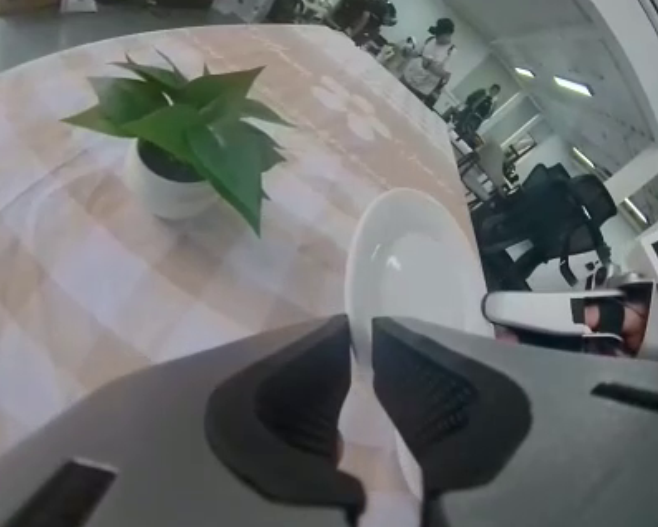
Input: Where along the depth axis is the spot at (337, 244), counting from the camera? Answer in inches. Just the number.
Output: 8.8
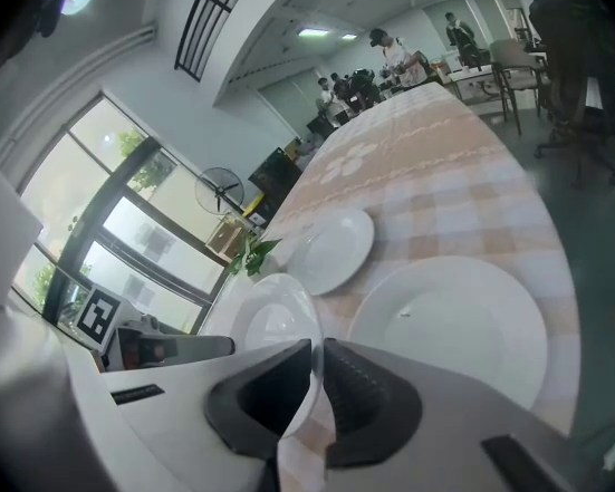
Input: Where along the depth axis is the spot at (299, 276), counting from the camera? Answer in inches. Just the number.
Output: 10.1
